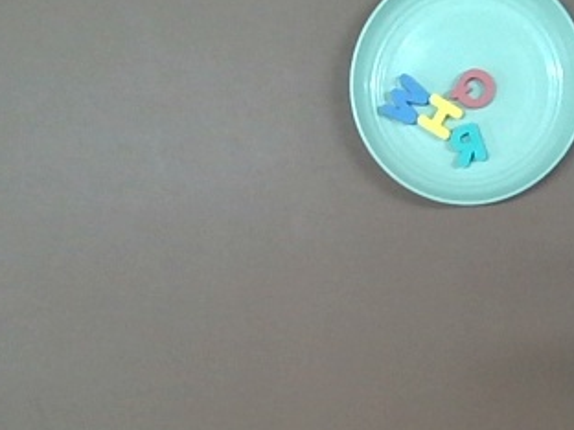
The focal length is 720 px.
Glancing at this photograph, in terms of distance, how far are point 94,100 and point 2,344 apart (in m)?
0.244

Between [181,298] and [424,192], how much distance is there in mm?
243

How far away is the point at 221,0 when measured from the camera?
0.653 metres

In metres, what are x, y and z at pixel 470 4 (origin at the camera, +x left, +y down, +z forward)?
(-0.156, -0.178, 0.608)

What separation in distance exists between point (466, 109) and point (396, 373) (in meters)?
0.246

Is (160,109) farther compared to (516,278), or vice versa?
(160,109)

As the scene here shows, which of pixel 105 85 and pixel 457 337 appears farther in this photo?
pixel 105 85

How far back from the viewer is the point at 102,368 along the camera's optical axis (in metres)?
0.688

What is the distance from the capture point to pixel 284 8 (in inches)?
25.37

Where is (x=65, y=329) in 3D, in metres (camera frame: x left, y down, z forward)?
(0.204, 0.108, 0.692)

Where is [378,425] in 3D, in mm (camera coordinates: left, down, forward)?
(-84, 196, 647)

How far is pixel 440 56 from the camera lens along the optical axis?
0.616 metres

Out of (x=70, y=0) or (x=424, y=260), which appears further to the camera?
(x=70, y=0)

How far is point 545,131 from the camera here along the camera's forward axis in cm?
59.8

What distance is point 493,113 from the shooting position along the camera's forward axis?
61.0cm

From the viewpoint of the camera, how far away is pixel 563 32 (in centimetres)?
58.4

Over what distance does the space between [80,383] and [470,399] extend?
366 mm

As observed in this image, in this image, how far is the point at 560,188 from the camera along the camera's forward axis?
610 mm

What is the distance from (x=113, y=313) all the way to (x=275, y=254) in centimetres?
16.1

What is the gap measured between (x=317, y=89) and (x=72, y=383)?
35.6cm

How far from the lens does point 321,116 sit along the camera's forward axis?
2.110 ft
